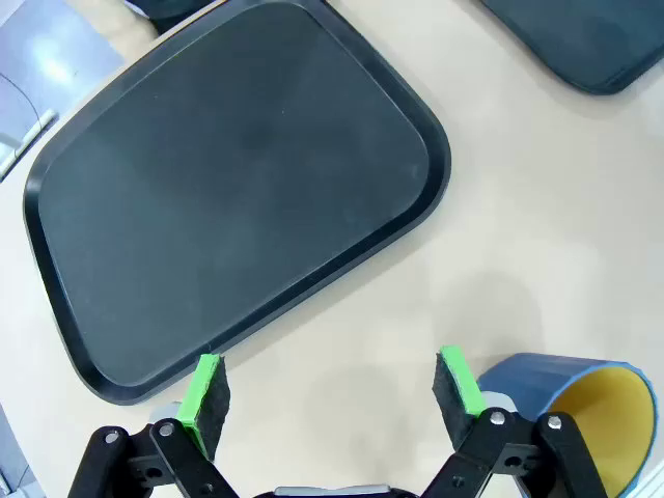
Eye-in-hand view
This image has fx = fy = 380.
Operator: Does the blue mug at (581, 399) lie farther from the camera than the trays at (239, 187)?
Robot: nope
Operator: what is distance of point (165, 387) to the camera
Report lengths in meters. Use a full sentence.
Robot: The estimated depth of point (165, 387) from the camera is 0.241 meters.
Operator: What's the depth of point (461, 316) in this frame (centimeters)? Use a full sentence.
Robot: The z-distance from the camera to point (461, 316) is 24.2 centimeters.
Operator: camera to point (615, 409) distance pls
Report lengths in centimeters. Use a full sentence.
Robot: Point (615, 409) sits 14.2 centimeters from the camera.
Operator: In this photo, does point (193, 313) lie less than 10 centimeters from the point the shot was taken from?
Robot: nope
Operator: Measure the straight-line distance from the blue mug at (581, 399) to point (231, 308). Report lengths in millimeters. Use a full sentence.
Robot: The direct distance between the blue mug at (581, 399) and point (231, 308) works out to 237 millimeters.
